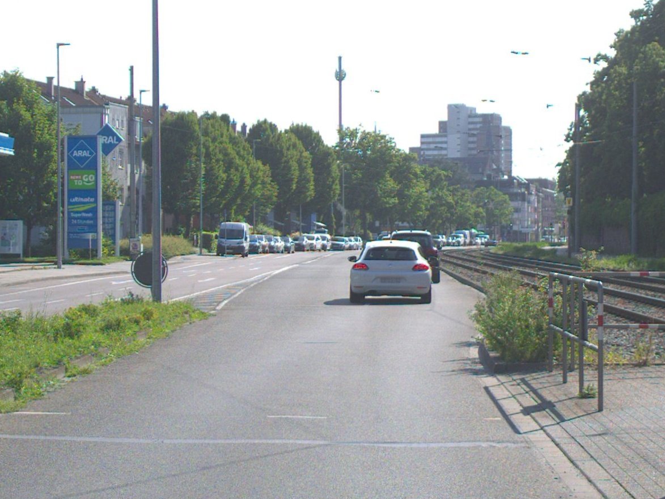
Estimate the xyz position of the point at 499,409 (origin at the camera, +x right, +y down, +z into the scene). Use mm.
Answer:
(1426, 1364, 16700)

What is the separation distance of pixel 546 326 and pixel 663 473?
9.45 meters

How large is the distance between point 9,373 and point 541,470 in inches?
253

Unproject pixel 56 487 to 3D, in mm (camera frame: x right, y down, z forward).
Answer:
(-1625, 1396, 11396)

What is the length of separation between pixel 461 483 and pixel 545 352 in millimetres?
9305

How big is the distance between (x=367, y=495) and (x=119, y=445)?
9.49ft

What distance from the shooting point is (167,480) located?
38.3ft

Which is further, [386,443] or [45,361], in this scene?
[45,361]

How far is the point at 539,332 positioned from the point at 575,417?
5.30 m

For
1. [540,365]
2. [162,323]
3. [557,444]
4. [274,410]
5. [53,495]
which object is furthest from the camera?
[162,323]

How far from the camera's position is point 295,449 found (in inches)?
529

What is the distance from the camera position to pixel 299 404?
1697cm

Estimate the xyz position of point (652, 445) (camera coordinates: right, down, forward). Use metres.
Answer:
(2.24, 1.36, 13.65)

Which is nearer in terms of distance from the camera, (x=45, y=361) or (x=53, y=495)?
(x=53, y=495)

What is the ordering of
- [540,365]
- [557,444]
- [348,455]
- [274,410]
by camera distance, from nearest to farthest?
[348,455]
[557,444]
[274,410]
[540,365]

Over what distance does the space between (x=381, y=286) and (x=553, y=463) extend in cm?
2902

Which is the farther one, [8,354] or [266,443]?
[8,354]

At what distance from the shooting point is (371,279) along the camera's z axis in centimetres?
4186

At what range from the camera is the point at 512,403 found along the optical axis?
17226mm

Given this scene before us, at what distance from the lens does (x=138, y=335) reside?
24622 millimetres

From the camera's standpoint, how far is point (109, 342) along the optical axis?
2286cm

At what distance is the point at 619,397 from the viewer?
16.1m

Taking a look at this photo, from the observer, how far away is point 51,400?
56.0ft
